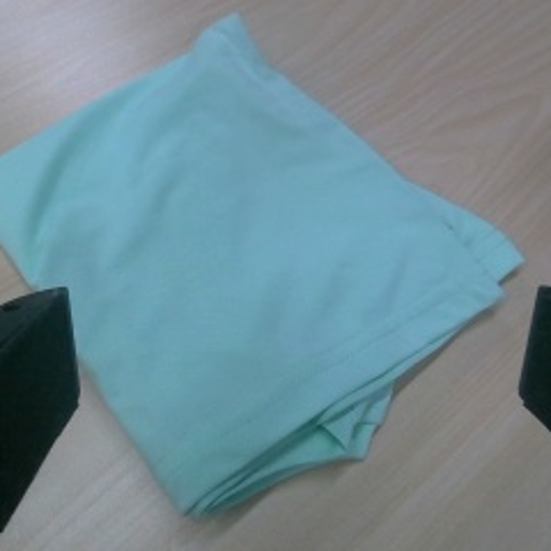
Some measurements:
Q1. Planning a pinch grasp on the mint-green cloth located at <274, 274>: how wide is it?
A1. about 15.8 centimeters

Q2. Need depth of the mint-green cloth located at <274, 274> from the camera.
A2. about 20.6 centimeters

